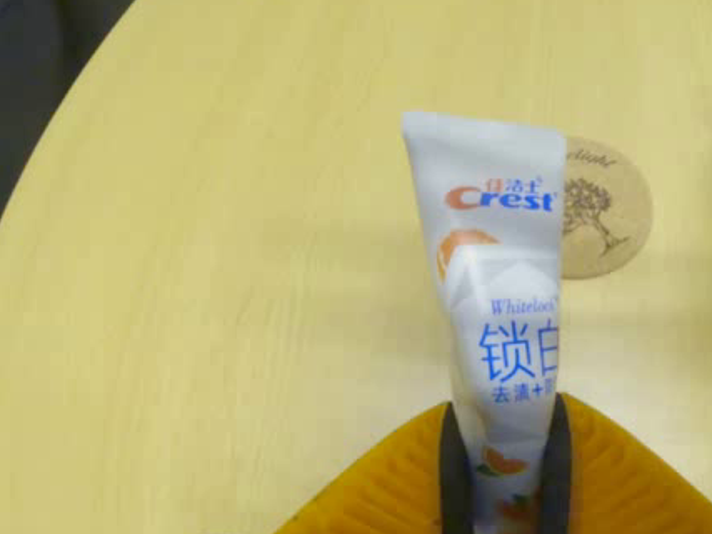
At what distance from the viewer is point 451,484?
101 millimetres

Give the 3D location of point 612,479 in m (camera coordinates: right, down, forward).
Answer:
(0.048, 0.052, 0.092)

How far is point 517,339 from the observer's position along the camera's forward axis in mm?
99

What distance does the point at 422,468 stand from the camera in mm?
108

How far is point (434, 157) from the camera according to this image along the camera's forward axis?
100mm

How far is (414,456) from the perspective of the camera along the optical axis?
0.112m

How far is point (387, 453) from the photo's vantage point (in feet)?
0.376

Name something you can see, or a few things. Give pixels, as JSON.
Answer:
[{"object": "toothpaste", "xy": [496, 277]}]

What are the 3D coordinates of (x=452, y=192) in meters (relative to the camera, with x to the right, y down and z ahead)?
(0.018, -0.016, 0.099)

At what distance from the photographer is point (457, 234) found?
99mm

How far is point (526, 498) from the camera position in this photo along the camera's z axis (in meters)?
0.106
